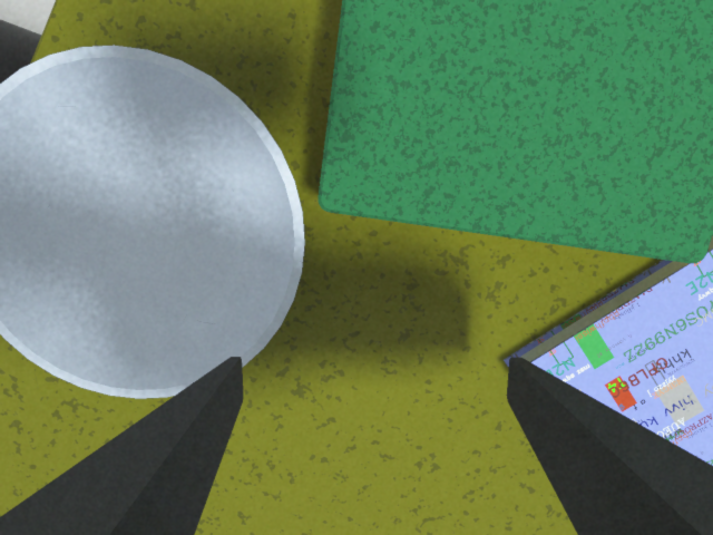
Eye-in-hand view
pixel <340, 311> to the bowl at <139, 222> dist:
3.0 inches
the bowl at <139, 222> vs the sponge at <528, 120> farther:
the bowl
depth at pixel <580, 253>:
6.8 inches
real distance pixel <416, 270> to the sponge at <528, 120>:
2.5 inches
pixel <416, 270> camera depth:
6.9 inches
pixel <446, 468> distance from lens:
7.6 inches
